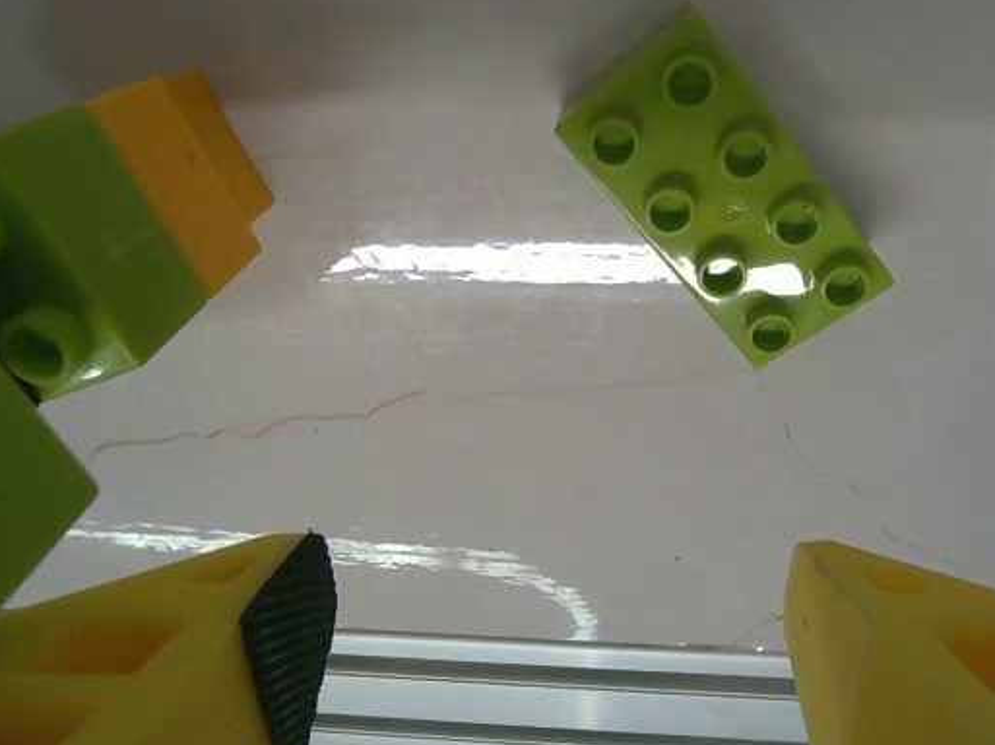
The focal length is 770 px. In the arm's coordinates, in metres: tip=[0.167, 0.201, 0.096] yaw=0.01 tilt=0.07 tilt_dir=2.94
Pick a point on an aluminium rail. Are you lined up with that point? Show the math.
Aluminium rail: at (571, 695)
Spot straight below the gripper: (584, 284)
Gap right in the picture ≈ -0.001 m
Gap up in the picture ≈ -0.141 m
Picture right, in the arm's axes = (cos(yaw), sin(yaw)) = (cos(0.01), sin(0.01)) = (1.000, 0.010)
Picture up, in the arm's axes = (-sin(yaw), cos(yaw)) = (-0.010, 1.000)
Move = gap right × picture right + gap up × picture up = -0.001 × (1.000, 0.010) + (-0.141) × (-0.010, 1.000) = (0.000, -0.141) m
Target = tip + move = (0.167, 0.201) + (0.000, -0.141) = (0.167, 0.060) m
Distance to move = √(0.000² + (-0.141)²) = 0.141 m
Lined up (within 0.02 m)? 0.141 ≥ 0.02, so no
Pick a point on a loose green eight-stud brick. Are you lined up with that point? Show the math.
Loose green eight-stud brick: at (724, 183)
Spot straight below the gripper: (584, 284)
Gap right in the picture ≈ 0.025 m
Gap up in the picture ≈ 0.030 m
Picture right, in the arm's axes = (cos(yaw), sin(yaw)) = (cos(0.01), sin(0.01)) = (1.000, 0.010)
Picture up, in the arm's axes = (-sin(yaw), cos(yaw)) = (-0.010, 1.000)
Move = gap right × picture right + gap up × picture up = 0.025 × (1.000, 0.010) + 0.030 × (-0.010, 1.000) = (0.025, 0.030) m
Target = tip + move = (0.167, 0.201) + (0.025, 0.030) = (0.192, 0.231) m
Distance to move = √(0.025² + 0.030²) = 0.039 m
Lined up (within 0.02 m)? 0.039 ≥ 0.02, so no
